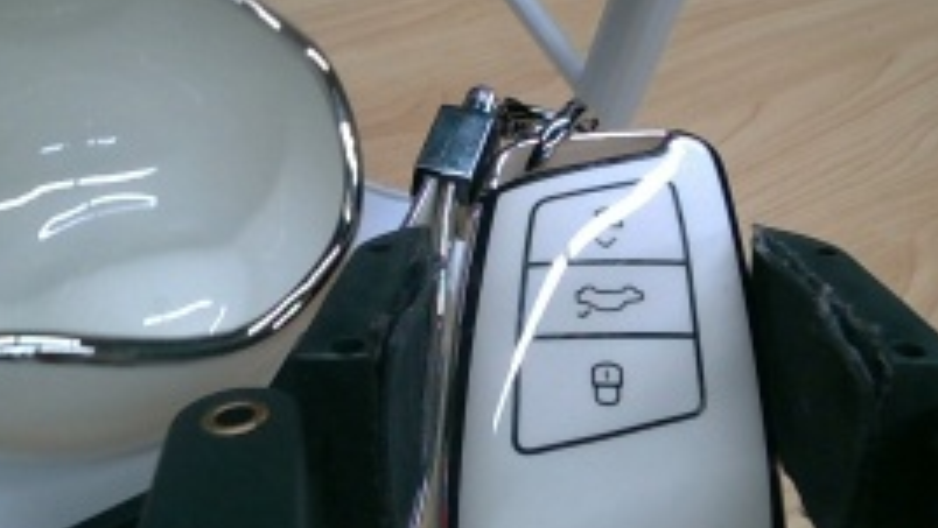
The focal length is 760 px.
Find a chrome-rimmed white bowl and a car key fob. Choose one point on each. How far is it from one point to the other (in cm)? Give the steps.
Chrome-rimmed white bowl: pixel (71, 183), depth ≈ 22.5 cm
Car key fob: pixel (614, 494), depth ≈ 8.3 cm
Difference in the image plane ≈ 15.0 cm
Depth difference = 22.5 − 8.3 = 14.2 cm
Straight-line distance = √(difference in the image plane² + depth difference²) = √(15.0² + 14.2²) = 20.7 cm
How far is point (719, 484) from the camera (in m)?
0.084
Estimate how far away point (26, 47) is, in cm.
20.9
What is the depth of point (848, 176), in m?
0.357
